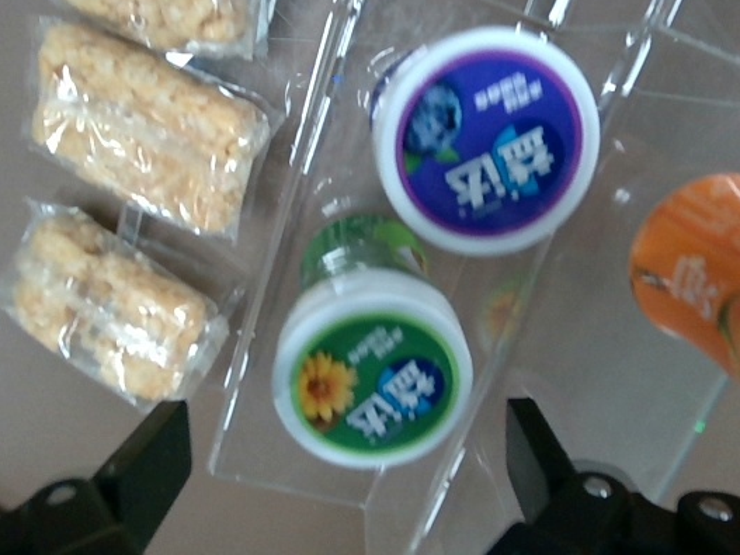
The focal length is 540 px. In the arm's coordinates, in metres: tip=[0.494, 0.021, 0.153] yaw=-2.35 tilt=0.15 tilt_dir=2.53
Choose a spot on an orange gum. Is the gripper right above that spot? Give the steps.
Orange gum: pixel (732, 301)
Spot straight below the gripper: (352, 404)
Gap right in the image ≈ 0.087 m
Gap up in the image ≈ 0.042 m
Image right, in the arm's axes = (cos(yaw), sin(yaw)) = (cos(-2.35), sin(-2.35)) = (-0.703, -0.711)
Image up, in the arm's axes = (-sin(yaw), cos(yaw)) = (0.711, -0.703)
Move = gap right × image right + gap up × image up = 0.087 × (-0.703, -0.711) + 0.042 × (0.711, -0.703) = (-0.031, -0.091) m
Goal = tip + move = (0.494, 0.021) + (-0.031, -0.091) = (0.463, -0.070) m
Length of the move = √((-0.031)² + (-0.091)²) = 0.096 m
Lined up (within 0.02 m)? 0.096 ≥ 0.02, so no
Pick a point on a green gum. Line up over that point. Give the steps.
Green gum: pixel (371, 366)
Spot straight below the gripper: (352, 404)
Gap right in the image ≈ 0.006 m
Gap up in the image ≈ 0.018 m
Image right, in the arm's axes = (cos(yaw), sin(yaw)) = (cos(-2.35), sin(-2.35)) = (-0.703, -0.711)
Image up, in the arm's axes = (-sin(yaw), cos(yaw)) = (0.711, -0.703)
Move = gap right × image right + gap up × image up = 0.006 × (-0.703, -0.711) + 0.018 × (0.711, -0.703) = (0.009, -0.017) m
Goal = tip + move = (0.494, 0.021) + (0.009, -0.017) = (0.503, 0.004) m
Length of the move = √(0.009² + (-0.017)²) = 0.019 m
Lined up before the move (within 0.02 m)? 0.019 < 0.02, so yes
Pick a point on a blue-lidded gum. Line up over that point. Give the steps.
Blue-lidded gum: pixel (486, 139)
Spot straight below the gripper: (352, 404)
Gap right in the image ≈ 0.034 m
Gap up in the image ≈ 0.076 m
Image right, in the arm's axes = (cos(yaw), sin(yaw)) = (cos(-2.35), sin(-2.35)) = (-0.703, -0.711)
Image up, in the arm's axes = (-sin(yaw), cos(yaw)) = (0.711, -0.703)
Move = gap right × image right + gap up × image up = 0.034 × (-0.703, -0.711) + 0.076 × (0.711, -0.703) = (0.030, -0.078) m
Goal = tip + move = (0.494, 0.021) + (0.030, -0.078) = (0.524, -0.057) m
Length of the move = √(0.030² + (-0.078)²) = 0.084 m
Lined up before the move (within 0.02 m)? 0.084 ≥ 0.02, so no
